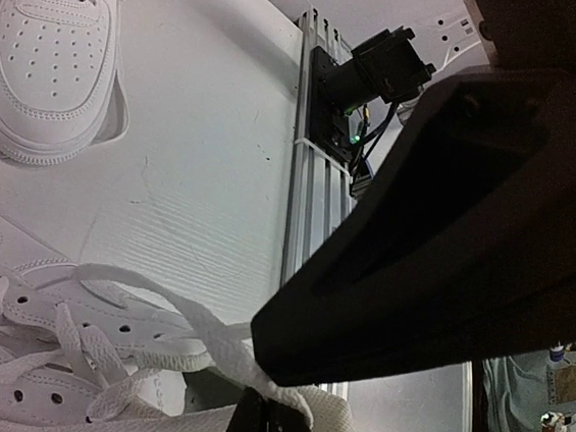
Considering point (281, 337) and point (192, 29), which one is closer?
point (281, 337)

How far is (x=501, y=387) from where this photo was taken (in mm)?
781

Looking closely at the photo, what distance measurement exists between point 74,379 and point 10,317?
0.099ft

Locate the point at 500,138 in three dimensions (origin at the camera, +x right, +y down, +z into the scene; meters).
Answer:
(0.043, -0.015, 0.060)

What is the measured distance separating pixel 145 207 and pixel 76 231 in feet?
0.180

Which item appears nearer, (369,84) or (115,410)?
(115,410)

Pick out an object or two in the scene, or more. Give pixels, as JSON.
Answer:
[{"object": "flat white lace", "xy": [209, 331]}]

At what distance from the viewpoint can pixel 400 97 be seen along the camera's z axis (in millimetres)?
389

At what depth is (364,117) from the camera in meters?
0.471

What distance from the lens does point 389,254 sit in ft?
0.227

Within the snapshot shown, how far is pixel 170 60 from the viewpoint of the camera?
0.288m

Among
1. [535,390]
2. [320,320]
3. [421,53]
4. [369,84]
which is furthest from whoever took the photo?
[535,390]

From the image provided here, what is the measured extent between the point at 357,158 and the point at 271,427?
42.6 centimetres

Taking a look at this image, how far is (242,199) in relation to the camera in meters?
0.304

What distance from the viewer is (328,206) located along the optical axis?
1.258ft

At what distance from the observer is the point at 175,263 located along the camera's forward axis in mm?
236

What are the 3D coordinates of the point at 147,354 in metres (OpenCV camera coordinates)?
(-0.044, 0.044, 0.097)

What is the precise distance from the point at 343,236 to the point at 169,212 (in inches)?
7.99
